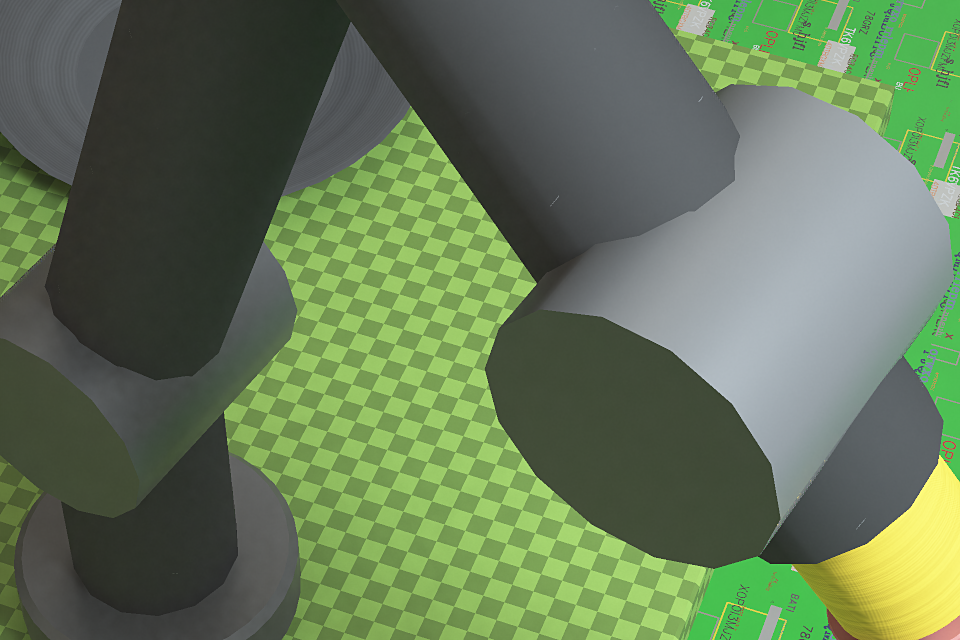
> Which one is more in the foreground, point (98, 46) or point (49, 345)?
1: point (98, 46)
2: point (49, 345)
2
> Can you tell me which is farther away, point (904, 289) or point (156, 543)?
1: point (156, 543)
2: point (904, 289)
1
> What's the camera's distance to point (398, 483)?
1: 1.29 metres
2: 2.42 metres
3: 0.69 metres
1
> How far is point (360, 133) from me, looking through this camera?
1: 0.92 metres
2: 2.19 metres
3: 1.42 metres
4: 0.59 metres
3
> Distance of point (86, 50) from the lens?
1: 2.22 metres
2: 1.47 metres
2
